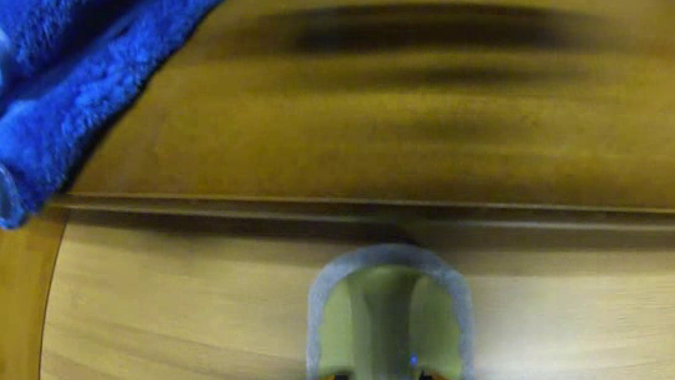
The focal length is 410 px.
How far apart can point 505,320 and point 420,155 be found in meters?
0.129

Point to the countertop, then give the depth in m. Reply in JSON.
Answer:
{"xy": [477, 117], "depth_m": 0.092}

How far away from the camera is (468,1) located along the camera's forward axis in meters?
0.118

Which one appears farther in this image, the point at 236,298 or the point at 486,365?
the point at 236,298

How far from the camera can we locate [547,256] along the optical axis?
183mm

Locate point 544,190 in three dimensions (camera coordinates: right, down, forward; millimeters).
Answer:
(44, -1, 79)

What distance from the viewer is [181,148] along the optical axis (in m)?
0.106

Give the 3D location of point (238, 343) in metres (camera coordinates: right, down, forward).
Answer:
(-0.053, 0.088, 0.192)

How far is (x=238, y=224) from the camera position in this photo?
225mm

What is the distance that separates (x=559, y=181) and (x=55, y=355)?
12.05 inches

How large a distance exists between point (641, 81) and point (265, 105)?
4.21 inches

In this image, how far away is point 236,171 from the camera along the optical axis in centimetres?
9.8

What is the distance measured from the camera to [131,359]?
19.9 centimetres

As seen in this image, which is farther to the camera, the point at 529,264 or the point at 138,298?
the point at 138,298

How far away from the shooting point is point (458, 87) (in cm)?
9.8

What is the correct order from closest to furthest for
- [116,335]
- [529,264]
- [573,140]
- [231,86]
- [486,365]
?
[573,140] → [231,86] → [486,365] → [529,264] → [116,335]

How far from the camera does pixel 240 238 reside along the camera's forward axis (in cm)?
22.1
